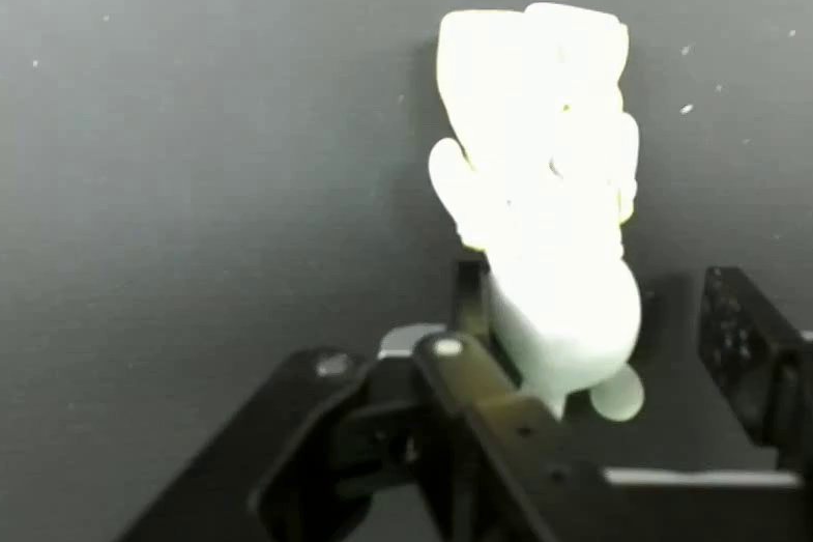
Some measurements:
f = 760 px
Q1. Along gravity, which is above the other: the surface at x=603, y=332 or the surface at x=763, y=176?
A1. surface at x=603, y=332

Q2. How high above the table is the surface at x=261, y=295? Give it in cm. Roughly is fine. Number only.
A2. 0

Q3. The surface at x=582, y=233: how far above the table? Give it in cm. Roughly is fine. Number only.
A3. 3

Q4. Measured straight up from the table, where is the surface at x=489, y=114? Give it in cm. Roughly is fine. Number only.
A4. 2

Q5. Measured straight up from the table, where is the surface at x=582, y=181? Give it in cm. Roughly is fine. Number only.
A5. 2

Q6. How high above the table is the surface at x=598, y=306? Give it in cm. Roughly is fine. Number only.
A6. 3

